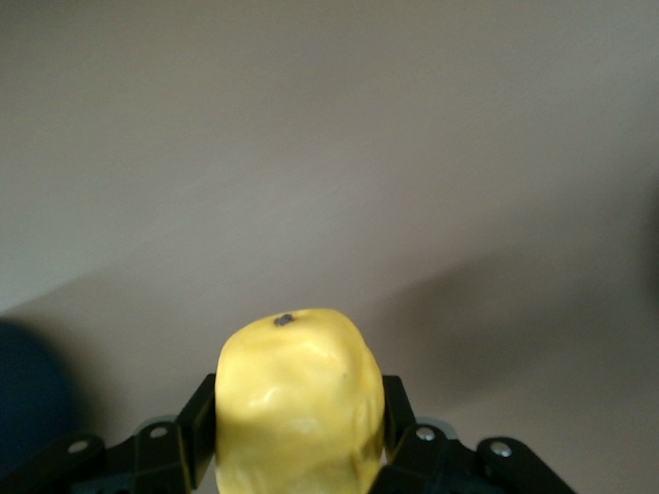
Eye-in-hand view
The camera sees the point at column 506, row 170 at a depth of 261 mm.
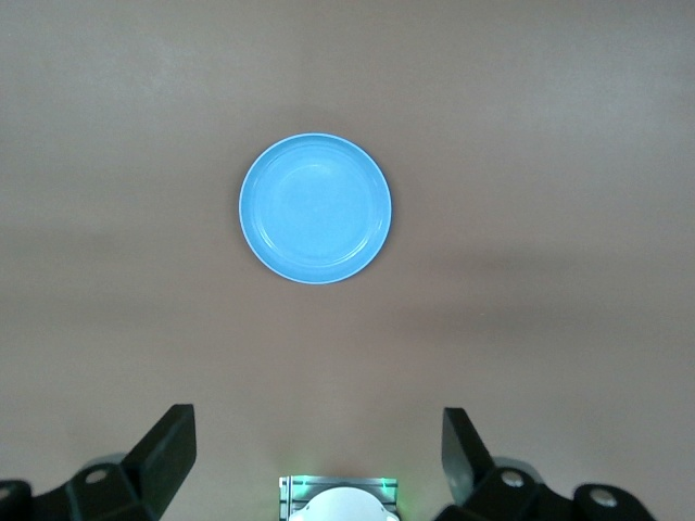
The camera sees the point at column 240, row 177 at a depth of 559 mm.
